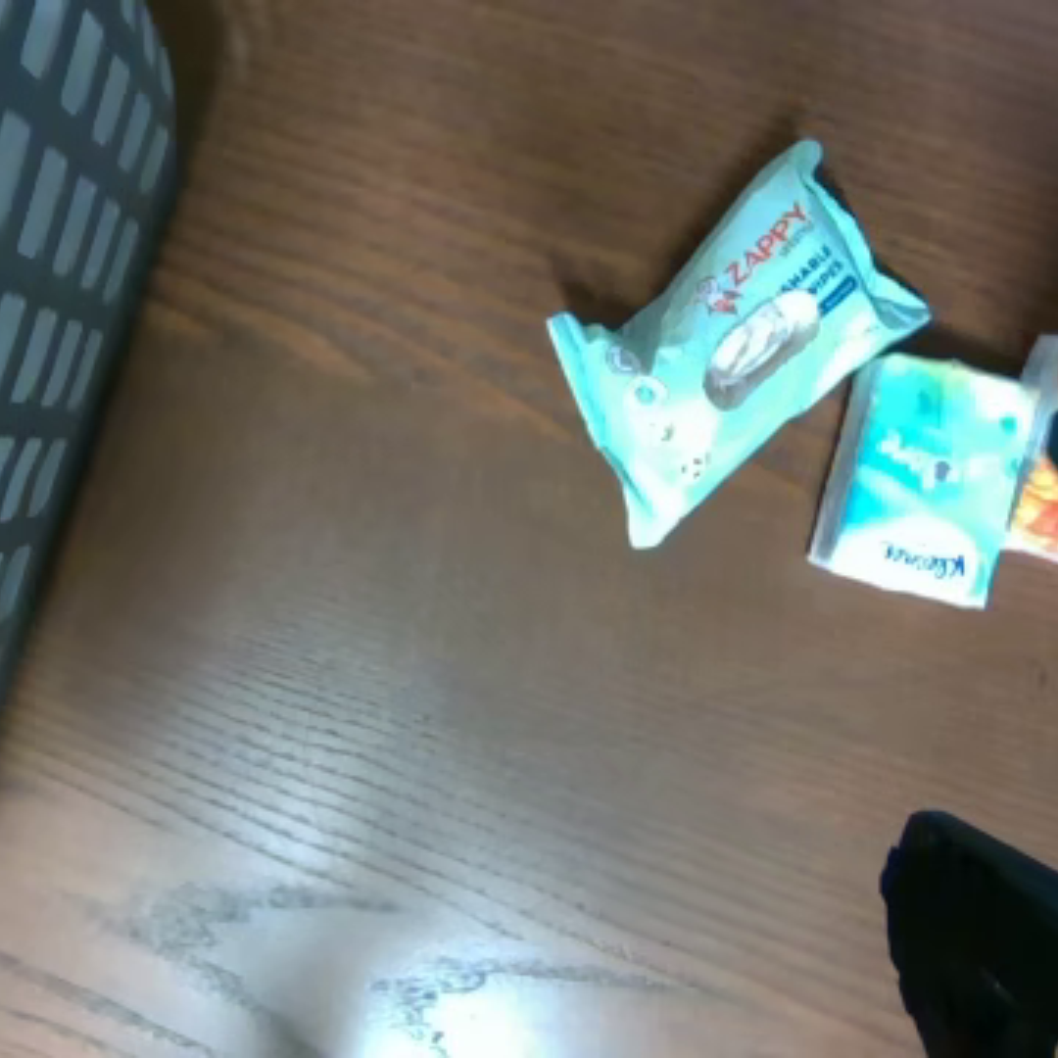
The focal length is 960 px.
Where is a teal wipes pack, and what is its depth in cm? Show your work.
Location: (780, 310)
Edges: (593, 439), (865, 244)
Apparent size = sqrt((865 - 593)^2 + (439 - 244)^2) = 335 px
Real size: about 10.3 cm
Depth = focal length * real size / apparent size = 960 * 10.3 / 335 = 29.5 cm
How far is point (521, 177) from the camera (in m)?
0.34
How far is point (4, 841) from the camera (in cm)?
36.1
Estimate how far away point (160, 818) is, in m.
0.36
